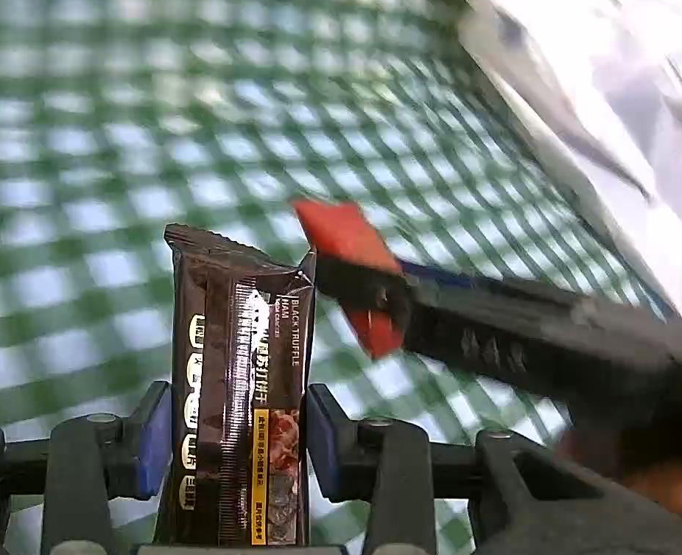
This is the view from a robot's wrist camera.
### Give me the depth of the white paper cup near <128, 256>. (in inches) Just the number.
white paper cup not found

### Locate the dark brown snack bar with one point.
<239, 360>

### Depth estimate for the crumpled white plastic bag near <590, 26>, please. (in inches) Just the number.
35.2

